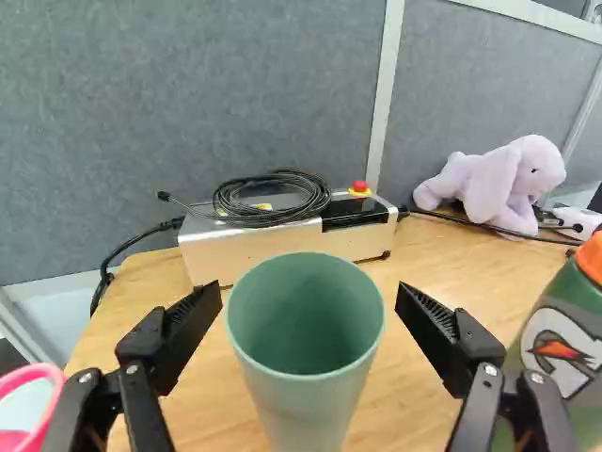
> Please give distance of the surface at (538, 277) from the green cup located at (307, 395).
about 0.520 meters
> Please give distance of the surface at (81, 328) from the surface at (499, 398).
about 0.802 meters
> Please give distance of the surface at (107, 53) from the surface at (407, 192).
about 0.716 meters
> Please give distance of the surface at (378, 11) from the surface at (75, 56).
about 0.532 meters
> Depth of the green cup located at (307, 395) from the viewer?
about 0.098 meters
